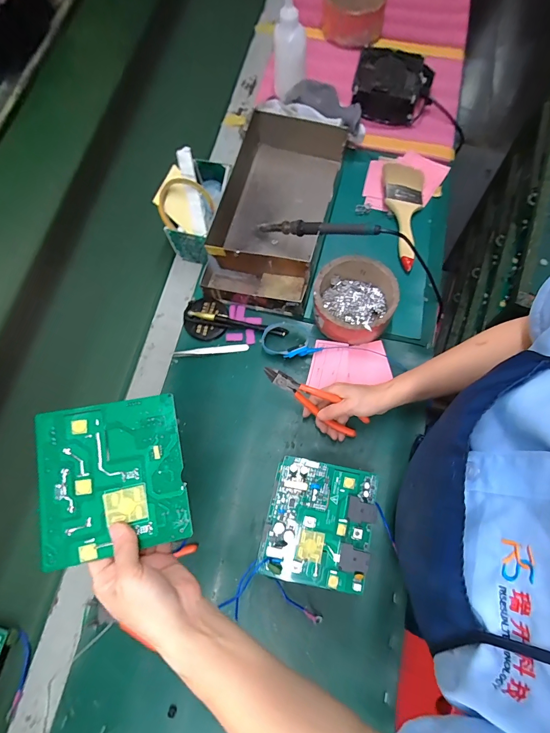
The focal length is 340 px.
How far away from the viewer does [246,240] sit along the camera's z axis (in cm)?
60.8

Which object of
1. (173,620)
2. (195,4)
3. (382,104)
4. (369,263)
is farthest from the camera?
(195,4)

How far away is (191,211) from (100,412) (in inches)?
14.66

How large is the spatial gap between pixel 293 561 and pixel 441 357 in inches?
11.68

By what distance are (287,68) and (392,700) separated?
1002 mm

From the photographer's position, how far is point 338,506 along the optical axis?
371mm

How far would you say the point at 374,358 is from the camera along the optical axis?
50.2cm

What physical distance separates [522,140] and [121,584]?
1280 mm

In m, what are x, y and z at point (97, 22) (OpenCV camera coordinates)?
(-0.380, -0.746, 0.912)

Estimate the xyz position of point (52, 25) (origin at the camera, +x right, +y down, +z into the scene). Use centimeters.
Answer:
(-46.0, -70.6, 88.1)

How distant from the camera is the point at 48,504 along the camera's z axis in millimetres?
294

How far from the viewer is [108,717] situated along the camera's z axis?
0.372 meters

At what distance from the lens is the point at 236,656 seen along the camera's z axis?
23.7 centimetres

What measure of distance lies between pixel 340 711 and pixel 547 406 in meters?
0.274

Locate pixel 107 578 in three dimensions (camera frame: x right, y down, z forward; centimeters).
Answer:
(-12.9, 17.0, 26.3)

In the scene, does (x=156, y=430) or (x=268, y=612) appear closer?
(x=156, y=430)

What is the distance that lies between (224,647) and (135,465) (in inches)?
6.46

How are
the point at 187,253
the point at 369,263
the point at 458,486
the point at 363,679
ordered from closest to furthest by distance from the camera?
1. the point at 458,486
2. the point at 363,679
3. the point at 369,263
4. the point at 187,253

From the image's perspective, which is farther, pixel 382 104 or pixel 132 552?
pixel 382 104

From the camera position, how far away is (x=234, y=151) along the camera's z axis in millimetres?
696

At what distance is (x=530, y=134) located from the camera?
0.909 meters

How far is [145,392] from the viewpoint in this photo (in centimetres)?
52.2

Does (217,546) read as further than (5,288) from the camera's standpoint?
No
